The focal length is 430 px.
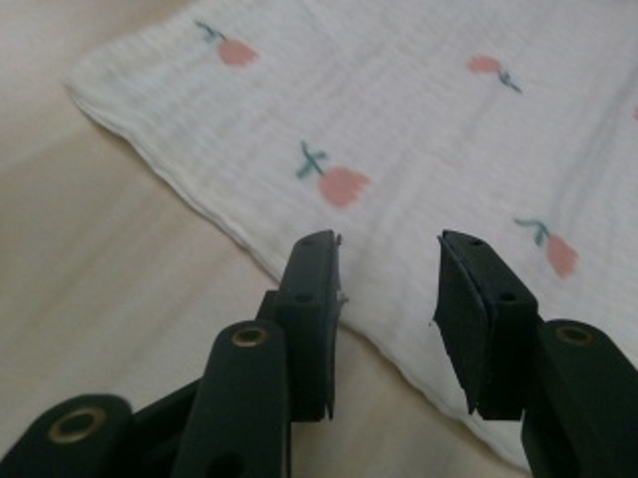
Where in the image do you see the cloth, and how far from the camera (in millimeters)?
(481,128), 174 millimeters

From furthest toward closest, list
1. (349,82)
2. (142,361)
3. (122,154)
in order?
(349,82) → (122,154) → (142,361)

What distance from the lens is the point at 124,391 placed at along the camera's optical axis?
4.55 inches

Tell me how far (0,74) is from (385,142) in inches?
5.37

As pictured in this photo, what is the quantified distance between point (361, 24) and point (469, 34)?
5.2 cm

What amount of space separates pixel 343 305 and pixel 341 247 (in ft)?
0.066

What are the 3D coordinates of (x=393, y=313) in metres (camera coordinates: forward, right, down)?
(0.133, 0.023, 0.023)

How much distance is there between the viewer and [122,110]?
155mm

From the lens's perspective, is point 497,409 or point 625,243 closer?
point 497,409

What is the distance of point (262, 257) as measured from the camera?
0.136m

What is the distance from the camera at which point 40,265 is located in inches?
5.03

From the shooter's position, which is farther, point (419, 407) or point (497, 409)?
point (419, 407)

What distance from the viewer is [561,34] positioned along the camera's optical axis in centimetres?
20.9

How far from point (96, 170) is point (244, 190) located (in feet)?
0.153

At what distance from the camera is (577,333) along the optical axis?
2.56 inches

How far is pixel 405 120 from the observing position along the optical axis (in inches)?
6.71

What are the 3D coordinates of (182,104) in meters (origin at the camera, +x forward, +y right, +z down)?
(0.159, -0.049, -0.048)

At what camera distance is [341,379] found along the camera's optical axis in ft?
0.403
